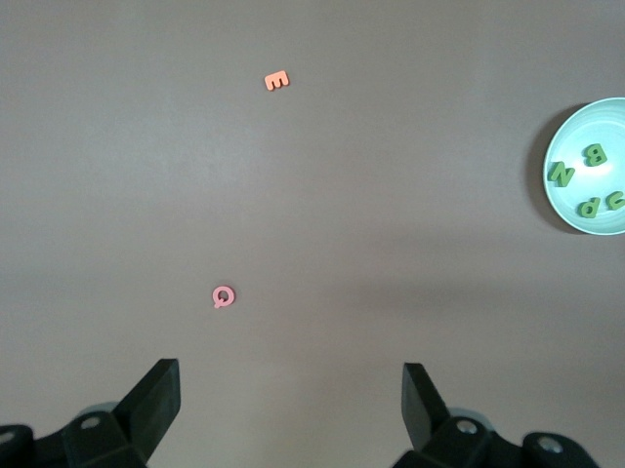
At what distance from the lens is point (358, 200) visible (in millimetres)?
577

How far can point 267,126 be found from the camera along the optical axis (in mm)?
562

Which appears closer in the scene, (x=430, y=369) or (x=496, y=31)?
(x=496, y=31)

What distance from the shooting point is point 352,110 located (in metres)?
0.559

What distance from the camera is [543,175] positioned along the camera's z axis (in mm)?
546

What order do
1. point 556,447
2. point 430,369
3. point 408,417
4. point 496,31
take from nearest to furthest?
point 556,447, point 408,417, point 496,31, point 430,369

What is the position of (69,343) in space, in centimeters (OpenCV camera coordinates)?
(-39.7, 17.1, 60.5)

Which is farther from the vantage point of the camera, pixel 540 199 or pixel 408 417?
pixel 540 199

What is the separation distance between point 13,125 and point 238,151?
338mm

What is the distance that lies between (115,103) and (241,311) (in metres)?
0.365

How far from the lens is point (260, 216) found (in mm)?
579

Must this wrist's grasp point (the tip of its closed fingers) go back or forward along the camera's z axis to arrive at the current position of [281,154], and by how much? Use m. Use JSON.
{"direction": "forward", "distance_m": 0.403}

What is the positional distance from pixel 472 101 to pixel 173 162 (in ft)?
1.493

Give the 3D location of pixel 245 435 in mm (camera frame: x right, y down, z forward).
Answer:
(-117, 330, 628)

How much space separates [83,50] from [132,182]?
0.659 feet

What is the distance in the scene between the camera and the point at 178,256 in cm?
58.7

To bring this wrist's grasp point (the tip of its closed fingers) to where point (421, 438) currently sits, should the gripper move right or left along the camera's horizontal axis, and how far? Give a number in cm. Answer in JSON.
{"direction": "right", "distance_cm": 4.5}

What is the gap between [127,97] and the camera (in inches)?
21.85

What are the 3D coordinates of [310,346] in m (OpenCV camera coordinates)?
(-0.009, 0.174, 0.607)

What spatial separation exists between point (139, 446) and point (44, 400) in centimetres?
66.5

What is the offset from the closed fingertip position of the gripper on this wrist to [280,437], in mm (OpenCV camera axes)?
(-48, 271, 464)

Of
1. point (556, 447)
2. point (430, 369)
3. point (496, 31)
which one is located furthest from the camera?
point (430, 369)

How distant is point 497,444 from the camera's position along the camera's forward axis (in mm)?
103

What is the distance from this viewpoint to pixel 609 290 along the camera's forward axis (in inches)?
23.52

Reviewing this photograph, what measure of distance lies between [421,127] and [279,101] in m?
0.214

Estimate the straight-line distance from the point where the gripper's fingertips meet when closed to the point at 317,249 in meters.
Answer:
0.425
